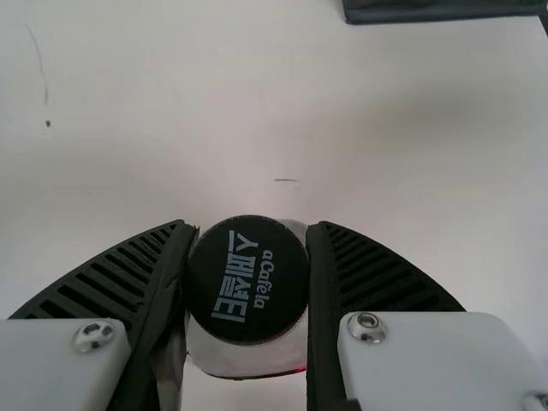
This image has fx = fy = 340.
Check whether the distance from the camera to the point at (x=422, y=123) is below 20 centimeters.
no

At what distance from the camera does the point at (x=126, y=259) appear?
9.6 centimeters

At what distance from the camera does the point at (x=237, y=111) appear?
38.2 centimeters

